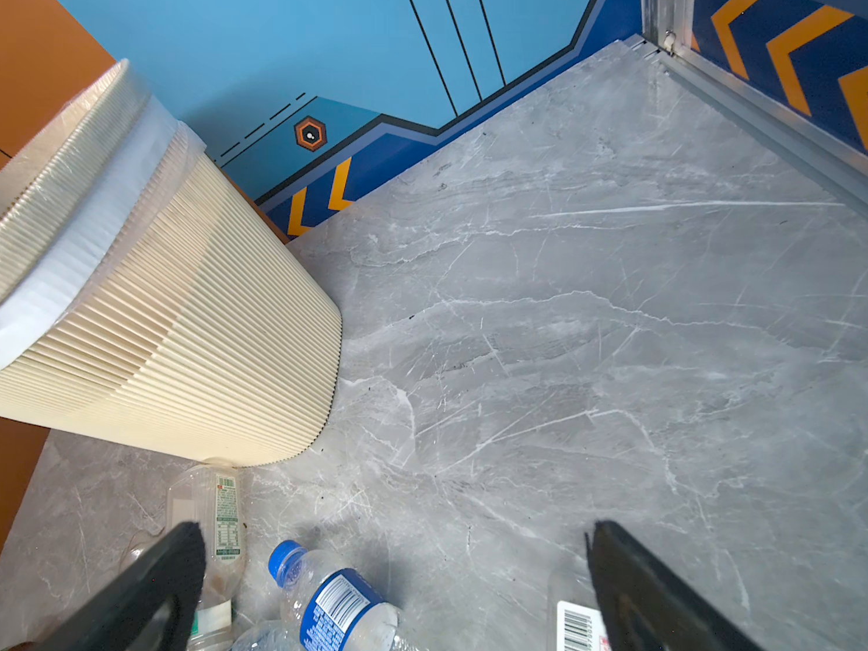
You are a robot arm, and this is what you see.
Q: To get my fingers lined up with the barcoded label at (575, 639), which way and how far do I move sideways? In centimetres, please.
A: 9.9 to the right
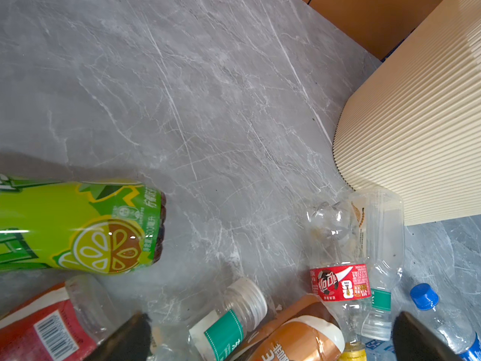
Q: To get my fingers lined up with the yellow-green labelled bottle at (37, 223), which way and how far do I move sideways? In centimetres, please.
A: 14.3 to the left
